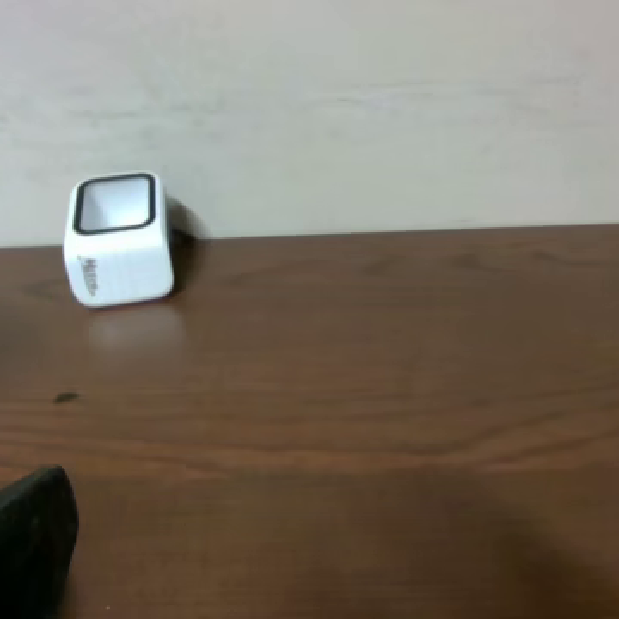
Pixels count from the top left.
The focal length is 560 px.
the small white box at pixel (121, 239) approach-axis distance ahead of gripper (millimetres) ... 375
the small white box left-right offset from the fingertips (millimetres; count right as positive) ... -191
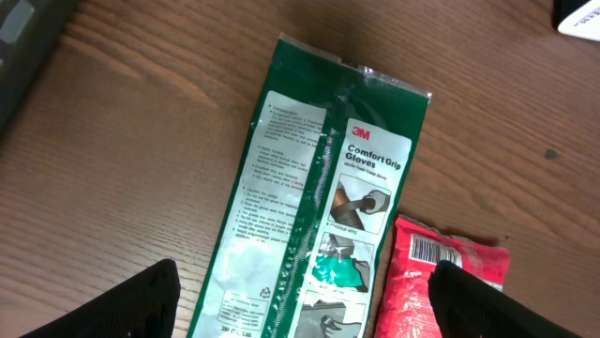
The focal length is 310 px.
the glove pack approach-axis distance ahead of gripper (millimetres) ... 131
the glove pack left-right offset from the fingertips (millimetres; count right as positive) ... 7
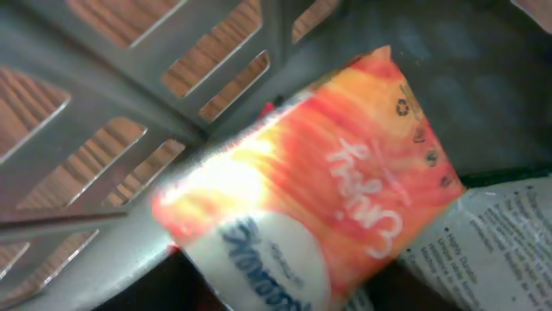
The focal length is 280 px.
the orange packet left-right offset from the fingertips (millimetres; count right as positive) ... 10
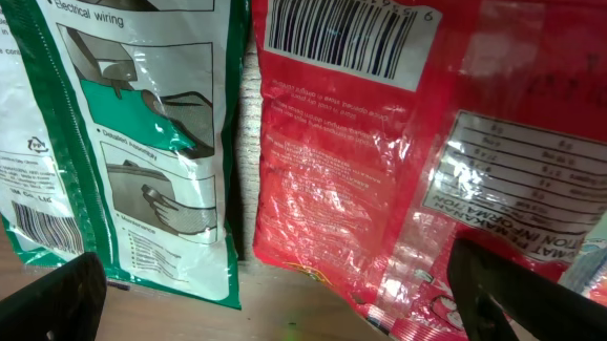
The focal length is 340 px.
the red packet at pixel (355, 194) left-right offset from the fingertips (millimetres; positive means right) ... 28
